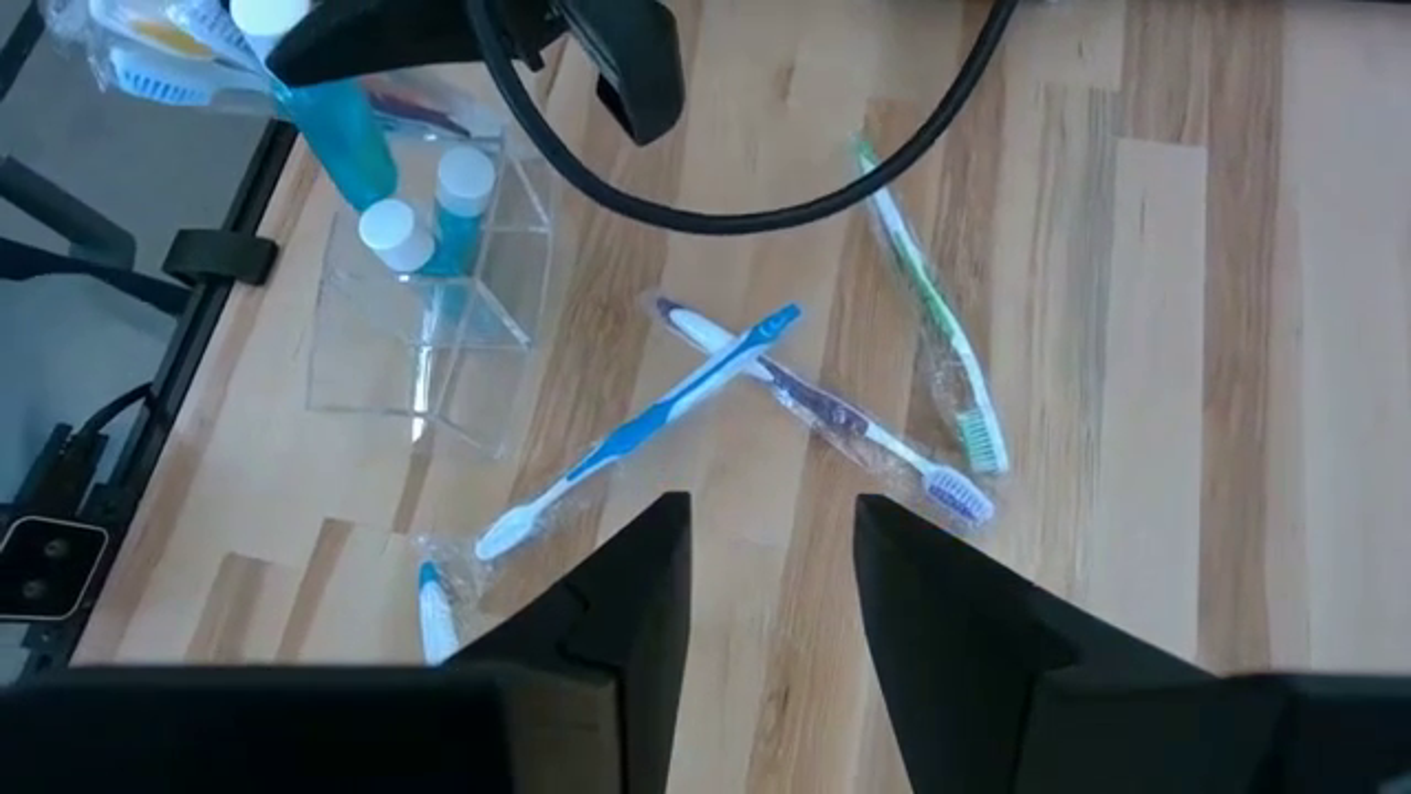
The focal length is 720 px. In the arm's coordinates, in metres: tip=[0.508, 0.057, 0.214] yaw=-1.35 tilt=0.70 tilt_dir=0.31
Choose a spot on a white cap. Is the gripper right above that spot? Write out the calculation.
White cap: pixel (393, 234)
Spot straight below the gripper: (764, 607)
Offset right in the picture: about -0.143 m
Offset up in the picture: about 0.135 m
Picture right, in the arm's axes = (cos(yaw), sin(yaw)) = (cos(-1.35), sin(-1.35)) = (0.219, -0.976)
Picture up, in the arm's axes = (-sin(yaw), cos(yaw)) = (0.976, 0.219)
Move = offset right * picture right + offset up * picture up = -0.143 * (0.219, -0.976) + 0.135 * (0.976, 0.219) = (0.100, 0.169) m
Goal = tip + move = (0.508, 0.057) + (0.100, 0.169) = (0.608, 0.226) m
Distance to move = sqrt(0.100^2 + 0.169^2) = 0.196 m
Lined up (within 0.02 m)? 0.196 >= 0.02, so no
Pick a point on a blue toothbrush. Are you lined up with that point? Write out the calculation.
Blue toothbrush: pixel (508, 532)
Spot straight below the gripper: (764, 607)
Offset right in the picture: about -0.114 m
Offset up in the picture: about 0.031 m
Picture right, in the arm's axes = (cos(yaw), sin(yaw)) = (cos(-1.35), sin(-1.35)) = (0.219, -0.976)
Picture up, in the arm's axes = (-sin(yaw), cos(yaw)) = (0.976, 0.219)
Move = offset right * picture right + offset up * picture up = -0.114 * (0.219, -0.976) + 0.031 * (0.976, 0.219) = (0.005, 0.118) m
Goal = tip + move = (0.508, 0.057) + (0.005, 0.118) = (0.513, 0.175) m
Distance to move = sqrt(0.005^2 + 0.118^2) = 0.118 m
Lined up (within 0.02 m)? 0.118 >= 0.02, so no
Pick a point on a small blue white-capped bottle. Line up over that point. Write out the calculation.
Small blue white-capped bottle: pixel (468, 166)
Spot straight below the gripper: (764, 607)
Offset right in the picture: about -0.118 m
Offset up in the picture: about 0.169 m
Picture right, in the arm's axes = (cos(yaw), sin(yaw)) = (cos(-1.35), sin(-1.35)) = (0.219, -0.976)
Picture up, in the arm's axes = (-sin(yaw), cos(yaw)) = (0.976, 0.219)
Move = offset right * picture right + offset up * picture up = -0.118 * (0.219, -0.976) + 0.169 * (0.976, 0.219) = (0.139, 0.152) m
Goal = tip + move = (0.508, 0.057) + (0.139, 0.152) = (0.647, 0.209) m
Distance to move = sqrt(0.139^2 + 0.152^2) = 0.206 m
Lined up already (within 0.02 m)? 0.206 >= 0.02, so no
